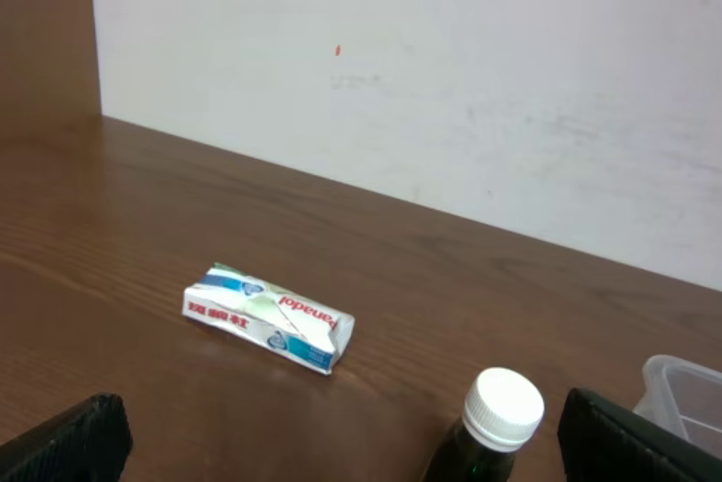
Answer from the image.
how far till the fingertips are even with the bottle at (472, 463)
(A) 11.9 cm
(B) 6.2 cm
B
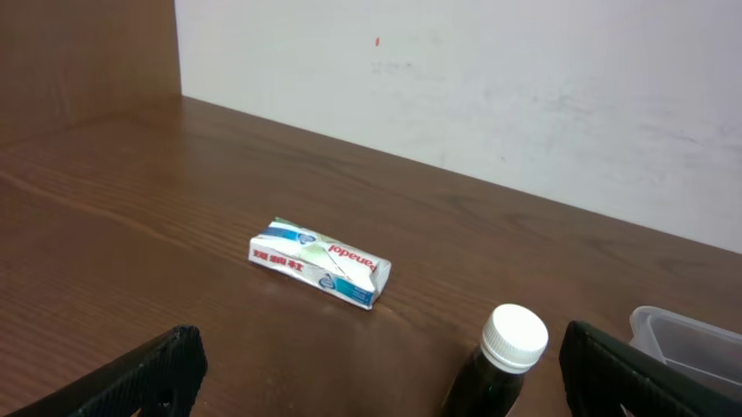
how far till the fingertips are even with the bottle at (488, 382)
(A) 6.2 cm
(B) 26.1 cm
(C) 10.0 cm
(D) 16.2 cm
A
